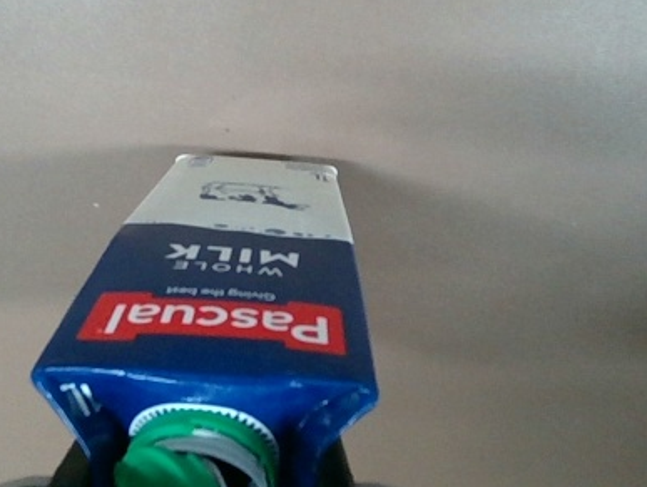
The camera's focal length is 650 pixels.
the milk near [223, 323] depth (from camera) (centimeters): 13.7
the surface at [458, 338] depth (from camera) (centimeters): 37.1
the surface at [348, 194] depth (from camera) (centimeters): 34.1
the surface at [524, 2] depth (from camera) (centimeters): 31.6
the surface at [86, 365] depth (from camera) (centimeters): 11.9
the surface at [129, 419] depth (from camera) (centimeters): 12.5
